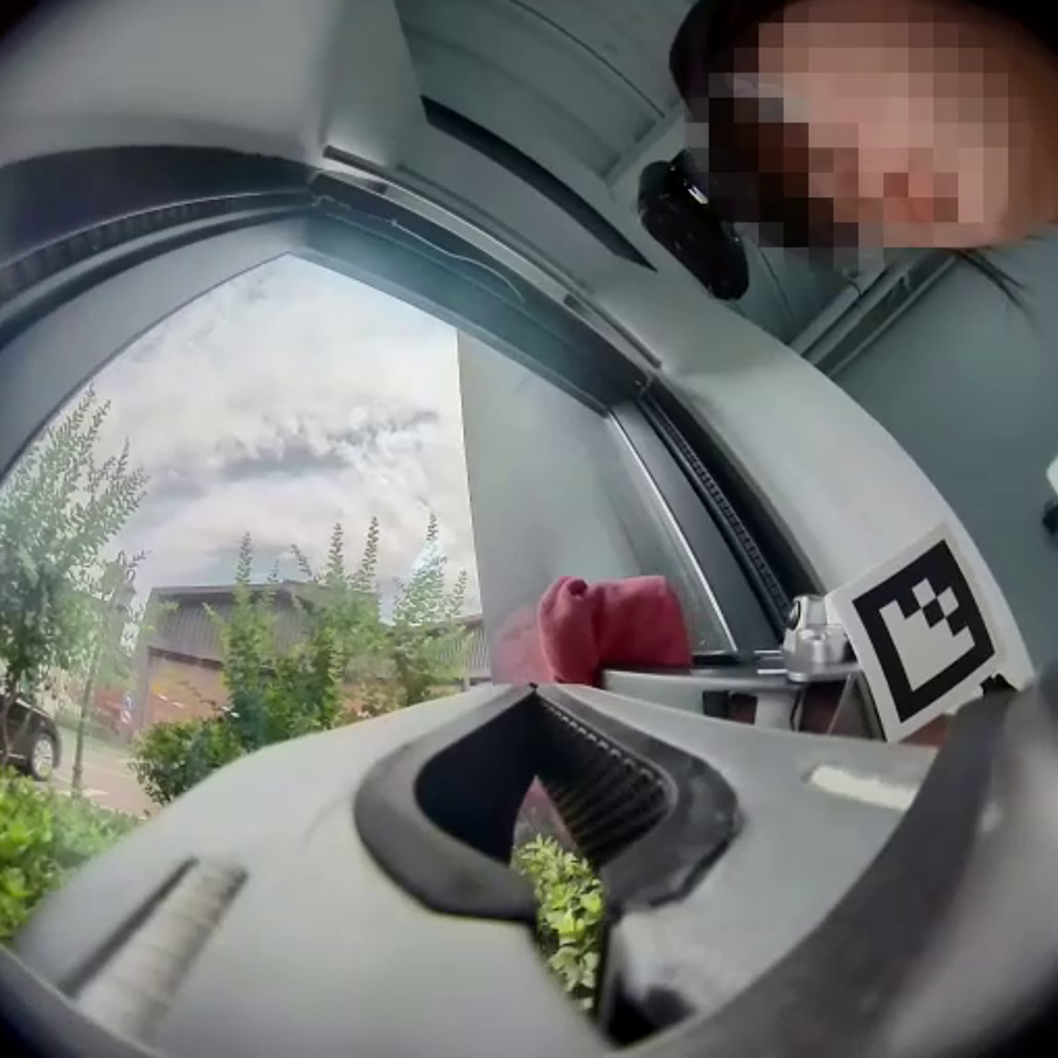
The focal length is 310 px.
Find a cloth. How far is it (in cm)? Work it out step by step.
Position in the image: (605, 624)
Edges: (539, 638), (680, 611)
Size in pixels = √((680 − 539)² + (638 − 611)²) = 144 px
Real size ≈ 8.4 cm
Distance from the camera = focal length × real size ÷ size in pixels = 310 × 8.4 ÷ 144 = 18.1 cm
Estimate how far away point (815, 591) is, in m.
0.332
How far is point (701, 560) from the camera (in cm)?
43.0
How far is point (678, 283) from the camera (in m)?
0.648
